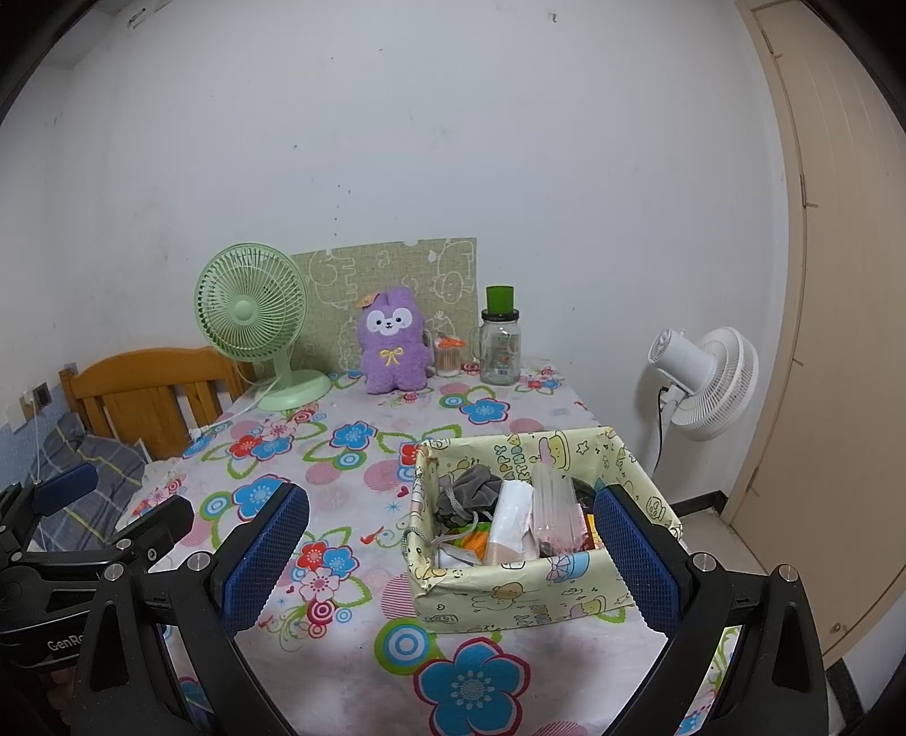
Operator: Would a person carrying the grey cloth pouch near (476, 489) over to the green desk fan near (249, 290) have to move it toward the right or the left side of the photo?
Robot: left
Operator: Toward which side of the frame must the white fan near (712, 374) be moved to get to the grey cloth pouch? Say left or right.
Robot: left
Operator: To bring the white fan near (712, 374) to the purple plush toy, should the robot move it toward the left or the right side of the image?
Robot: left
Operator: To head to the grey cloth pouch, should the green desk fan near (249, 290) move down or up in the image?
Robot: down
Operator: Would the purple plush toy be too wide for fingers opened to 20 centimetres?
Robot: no
